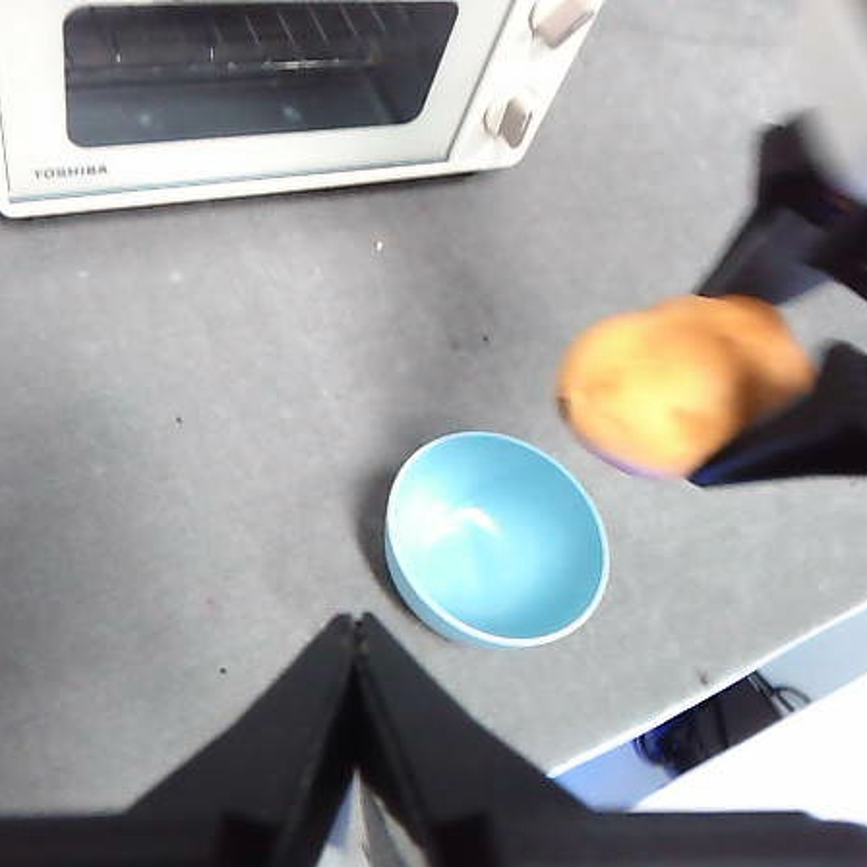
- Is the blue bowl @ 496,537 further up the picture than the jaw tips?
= yes
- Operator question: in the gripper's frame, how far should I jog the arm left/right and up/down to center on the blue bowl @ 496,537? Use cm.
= right by 8.1, then down by 14.2
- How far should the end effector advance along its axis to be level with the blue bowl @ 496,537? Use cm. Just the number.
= 34.9
